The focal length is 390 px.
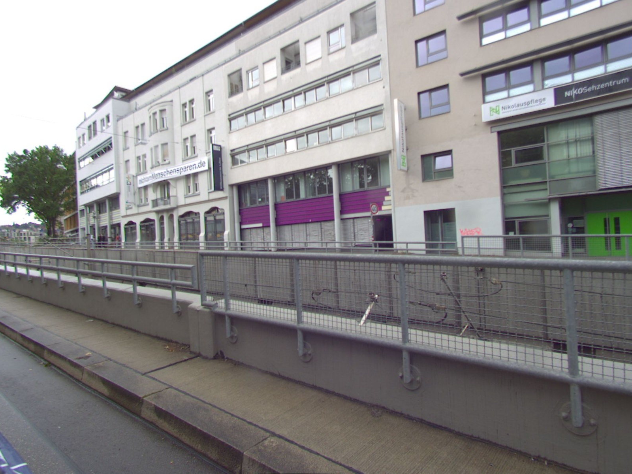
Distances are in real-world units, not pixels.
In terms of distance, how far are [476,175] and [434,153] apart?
8.81ft

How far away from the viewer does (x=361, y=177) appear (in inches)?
1277

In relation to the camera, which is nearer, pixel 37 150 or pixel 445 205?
pixel 445 205

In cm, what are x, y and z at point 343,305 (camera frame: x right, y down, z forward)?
(90, 218, 1290)

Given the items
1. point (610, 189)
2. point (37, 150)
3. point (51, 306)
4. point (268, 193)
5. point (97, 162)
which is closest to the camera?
point (51, 306)

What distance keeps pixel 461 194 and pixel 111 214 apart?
149 ft

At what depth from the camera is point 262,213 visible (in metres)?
32.8

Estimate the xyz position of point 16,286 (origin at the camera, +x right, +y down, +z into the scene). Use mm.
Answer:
(-7196, 1154, 9178)

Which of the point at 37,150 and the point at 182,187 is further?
the point at 37,150

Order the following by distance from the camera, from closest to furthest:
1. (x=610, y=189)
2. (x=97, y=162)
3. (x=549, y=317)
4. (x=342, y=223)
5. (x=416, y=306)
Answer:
(x=549, y=317) → (x=416, y=306) → (x=610, y=189) → (x=342, y=223) → (x=97, y=162)

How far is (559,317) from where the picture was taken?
9.19 meters

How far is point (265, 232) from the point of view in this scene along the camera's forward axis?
32926 mm

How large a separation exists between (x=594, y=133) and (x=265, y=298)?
16919 mm

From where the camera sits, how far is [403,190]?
24.1 m

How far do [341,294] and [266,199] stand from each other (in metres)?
25.8

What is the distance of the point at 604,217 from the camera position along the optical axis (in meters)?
19.8

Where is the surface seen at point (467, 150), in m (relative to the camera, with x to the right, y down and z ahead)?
(8.27, -4.59, 21.89)

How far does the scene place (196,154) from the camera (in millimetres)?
37000

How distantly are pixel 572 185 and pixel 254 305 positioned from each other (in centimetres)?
1614

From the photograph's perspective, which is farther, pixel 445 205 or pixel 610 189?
pixel 445 205

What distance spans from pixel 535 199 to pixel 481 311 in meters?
12.8

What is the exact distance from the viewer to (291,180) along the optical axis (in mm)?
33632

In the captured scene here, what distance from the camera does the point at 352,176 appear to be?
27.5 metres
